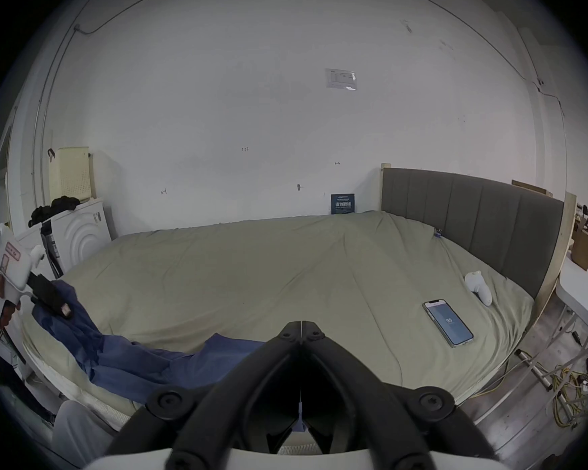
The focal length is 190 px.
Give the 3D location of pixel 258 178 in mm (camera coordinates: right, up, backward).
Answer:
(-242, 376, -1233)

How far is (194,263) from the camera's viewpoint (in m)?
0.649

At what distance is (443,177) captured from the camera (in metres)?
0.639

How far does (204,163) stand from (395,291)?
1301mm

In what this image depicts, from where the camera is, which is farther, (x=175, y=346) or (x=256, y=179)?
(x=256, y=179)

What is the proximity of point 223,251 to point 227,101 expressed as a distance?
1018 millimetres

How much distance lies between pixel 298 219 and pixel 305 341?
1.060m

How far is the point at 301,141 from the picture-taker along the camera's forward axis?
46.27 inches

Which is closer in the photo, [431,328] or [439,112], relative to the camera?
[431,328]

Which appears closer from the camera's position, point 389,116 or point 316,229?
point 316,229

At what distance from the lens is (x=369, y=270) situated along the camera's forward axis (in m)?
0.539

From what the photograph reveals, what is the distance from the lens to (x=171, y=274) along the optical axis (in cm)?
57.2

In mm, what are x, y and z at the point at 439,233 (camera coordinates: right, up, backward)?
(620, 14, -658)

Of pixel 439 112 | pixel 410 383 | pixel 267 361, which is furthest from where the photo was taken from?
pixel 439 112

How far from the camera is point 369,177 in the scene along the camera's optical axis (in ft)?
4.224

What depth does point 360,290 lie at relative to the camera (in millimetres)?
464

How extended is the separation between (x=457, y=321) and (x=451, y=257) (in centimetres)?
31.8

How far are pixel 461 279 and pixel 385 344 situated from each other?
14.19 inches

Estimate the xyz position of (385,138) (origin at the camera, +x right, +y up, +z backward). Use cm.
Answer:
(67.1, 72.8, -119.9)

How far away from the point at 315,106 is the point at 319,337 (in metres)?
1.377

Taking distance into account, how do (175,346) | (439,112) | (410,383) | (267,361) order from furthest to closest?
(439,112) > (175,346) > (410,383) > (267,361)

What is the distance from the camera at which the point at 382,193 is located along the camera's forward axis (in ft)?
3.988

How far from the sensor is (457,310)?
323 mm
